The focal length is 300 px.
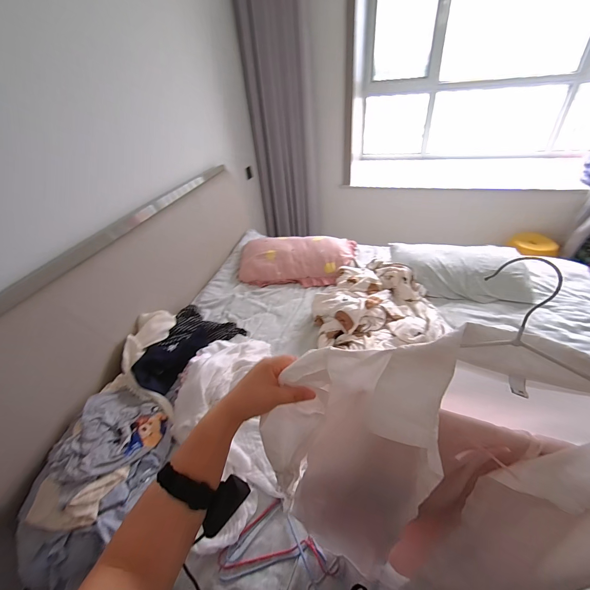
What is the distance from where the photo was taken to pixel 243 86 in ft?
7.208

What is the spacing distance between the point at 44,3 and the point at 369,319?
1472mm

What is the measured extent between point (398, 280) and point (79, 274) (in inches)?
54.27

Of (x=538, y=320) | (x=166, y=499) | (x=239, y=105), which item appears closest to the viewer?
(x=166, y=499)

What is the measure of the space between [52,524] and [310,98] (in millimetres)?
2627

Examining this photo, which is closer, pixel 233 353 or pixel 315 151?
pixel 233 353

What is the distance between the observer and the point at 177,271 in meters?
1.500

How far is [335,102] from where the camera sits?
7.449ft

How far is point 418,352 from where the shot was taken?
30.5cm

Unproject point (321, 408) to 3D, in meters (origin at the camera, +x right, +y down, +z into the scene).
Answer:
(0.036, 0.154, 0.410)

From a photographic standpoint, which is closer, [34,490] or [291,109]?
[34,490]

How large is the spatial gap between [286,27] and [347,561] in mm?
2720

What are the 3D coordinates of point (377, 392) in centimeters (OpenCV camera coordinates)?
(9.3, 11.0, 34.0)

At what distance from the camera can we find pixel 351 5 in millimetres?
1950

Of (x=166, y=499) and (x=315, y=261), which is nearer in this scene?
(x=166, y=499)

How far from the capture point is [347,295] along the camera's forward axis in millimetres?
1378

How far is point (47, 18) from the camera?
33.87 inches

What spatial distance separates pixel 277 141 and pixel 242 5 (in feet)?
2.696

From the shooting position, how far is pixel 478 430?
32.2 cm

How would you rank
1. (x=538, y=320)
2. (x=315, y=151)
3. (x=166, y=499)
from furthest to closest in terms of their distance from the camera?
(x=315, y=151), (x=538, y=320), (x=166, y=499)

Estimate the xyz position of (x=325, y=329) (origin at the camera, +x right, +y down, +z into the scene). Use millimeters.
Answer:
(134, 149, 1323)

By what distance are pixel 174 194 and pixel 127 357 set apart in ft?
2.666

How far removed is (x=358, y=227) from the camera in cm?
278.9
